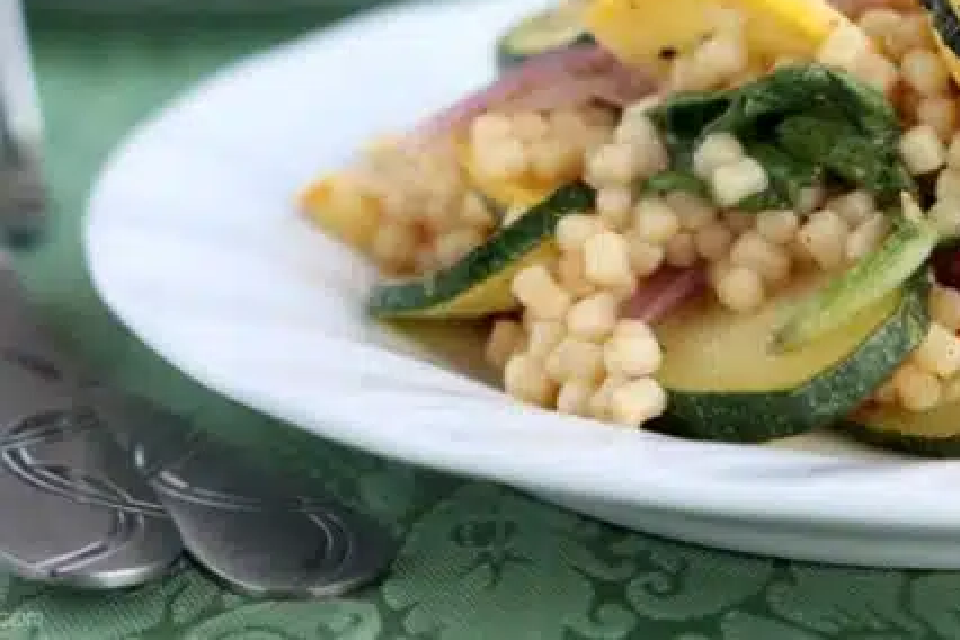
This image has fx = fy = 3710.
The zucchini slice @ x=778, y=381 sits 565 millimetres from the camera.
The green leafy herb @ x=794, y=131 lies at roughly 588 millimetres from the camera.
From the viewpoint of this photo, the yellow squash slice @ x=701, y=10 is 605 millimetres away.
